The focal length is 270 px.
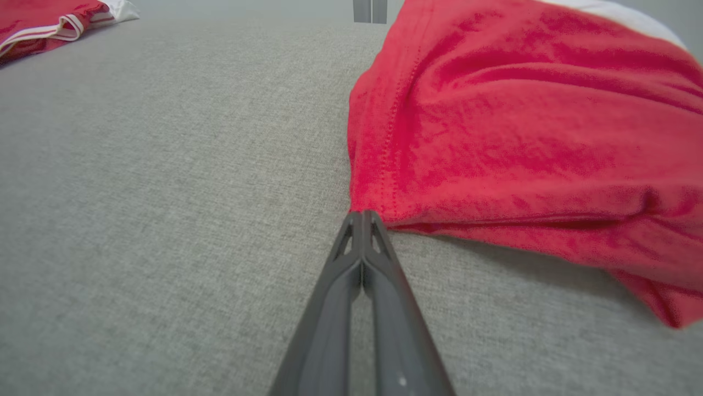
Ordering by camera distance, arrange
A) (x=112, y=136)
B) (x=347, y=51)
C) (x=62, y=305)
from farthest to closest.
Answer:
1. (x=347, y=51)
2. (x=112, y=136)
3. (x=62, y=305)

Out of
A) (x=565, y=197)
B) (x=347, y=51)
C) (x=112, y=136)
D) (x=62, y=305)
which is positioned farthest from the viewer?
(x=347, y=51)

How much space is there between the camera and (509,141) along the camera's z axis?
102 mm

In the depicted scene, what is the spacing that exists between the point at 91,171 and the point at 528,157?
0.223 meters

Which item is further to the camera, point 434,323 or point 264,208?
point 264,208

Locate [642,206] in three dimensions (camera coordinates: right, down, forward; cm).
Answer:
(8.9, 0.3, 7.9)

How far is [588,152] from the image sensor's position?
91 mm

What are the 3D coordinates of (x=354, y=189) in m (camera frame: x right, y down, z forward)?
(0.002, -0.003, 0.115)

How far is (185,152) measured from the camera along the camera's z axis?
155mm

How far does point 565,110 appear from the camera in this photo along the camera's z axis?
0.099 meters

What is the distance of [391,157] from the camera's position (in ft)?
0.375

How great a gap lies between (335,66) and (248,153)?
0.105 meters

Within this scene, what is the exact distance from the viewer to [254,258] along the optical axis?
0.369 ft

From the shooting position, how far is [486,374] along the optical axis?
0.084 metres

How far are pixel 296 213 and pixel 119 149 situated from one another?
0.426 feet

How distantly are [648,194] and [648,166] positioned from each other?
0.012 meters

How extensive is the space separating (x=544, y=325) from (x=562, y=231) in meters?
0.033

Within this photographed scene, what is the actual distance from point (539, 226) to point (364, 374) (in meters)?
0.077

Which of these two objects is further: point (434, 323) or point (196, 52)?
point (196, 52)

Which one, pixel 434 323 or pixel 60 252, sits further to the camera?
pixel 60 252

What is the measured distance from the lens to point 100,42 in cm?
30.4

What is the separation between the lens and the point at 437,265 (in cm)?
10.5

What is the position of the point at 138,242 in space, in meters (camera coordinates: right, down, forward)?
(-0.097, 0.021, 0.122)
